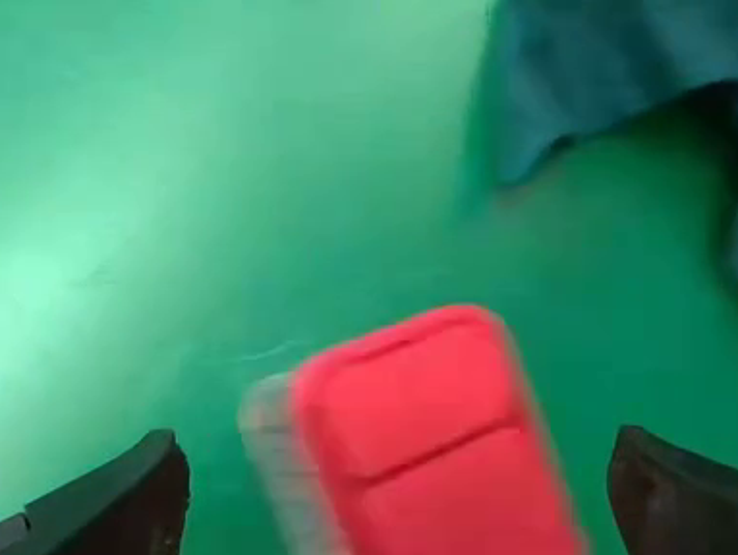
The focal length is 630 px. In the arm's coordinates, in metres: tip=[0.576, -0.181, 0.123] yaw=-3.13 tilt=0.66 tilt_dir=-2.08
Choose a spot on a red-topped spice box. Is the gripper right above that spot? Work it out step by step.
Red-topped spice box: at (431, 482)
Going straight down, the gripper lands at: (371, 464)
Error right in the image ≈ 0.013 m
Error up in the image ≈ -0.003 m
Image right, in the arm's axes = (cos(yaw), sin(yaw)) = (cos(-3.13), sin(-3.13)) = (-1.000, -0.012)
Image up, in the arm's axes = (-sin(yaw), cos(yaw)) = (0.012, -1.000)
Move = error right × image right + error up × image up = 0.013 × (-1.000, -0.012) + (-0.003) × (0.012, -1.000) = (-0.013, 0.003) m
Goal = tip + move = (0.576, -0.181) + (-0.013, 0.003) = (0.563, -0.178) m
Length of the move = √((-0.013)² + 0.003²) = 0.013 m
Lined up (within 0.02 m)? 0.013 < 0.02, so yes
